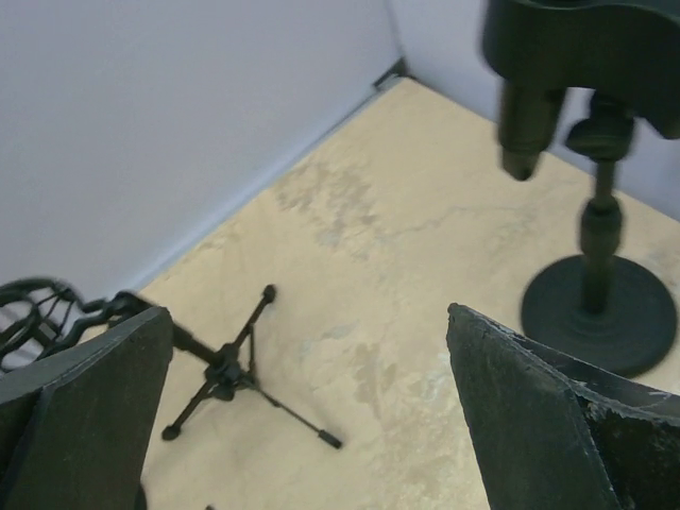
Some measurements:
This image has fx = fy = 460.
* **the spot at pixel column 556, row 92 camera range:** 0.21 metres.
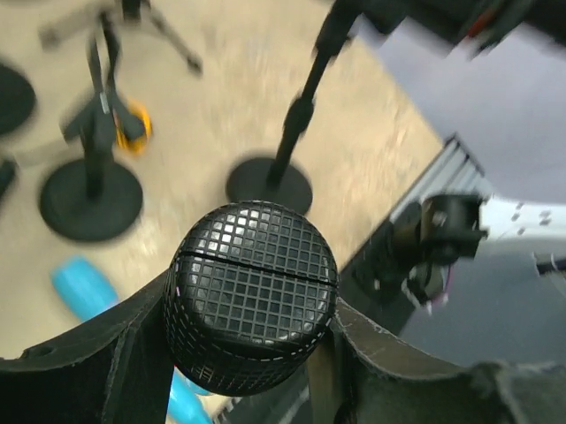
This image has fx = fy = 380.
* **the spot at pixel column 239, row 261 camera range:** 0.09 metres.
